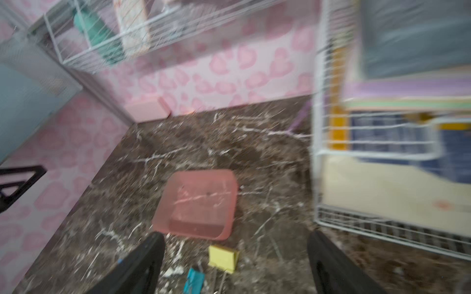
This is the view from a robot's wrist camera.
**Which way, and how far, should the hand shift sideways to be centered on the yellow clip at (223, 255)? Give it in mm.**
19 millimetres to the left.

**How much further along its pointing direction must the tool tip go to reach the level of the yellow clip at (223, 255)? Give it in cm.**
About 11.6 centimetres.

